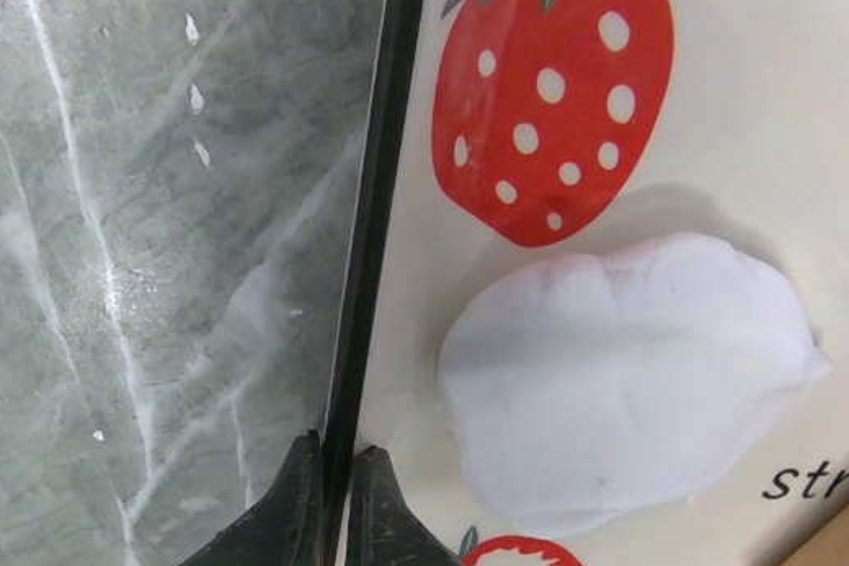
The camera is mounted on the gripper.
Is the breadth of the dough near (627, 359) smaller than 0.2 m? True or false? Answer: true
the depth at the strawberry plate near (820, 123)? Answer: about 0.129 m
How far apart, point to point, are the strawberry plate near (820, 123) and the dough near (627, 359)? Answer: about 0.055 m
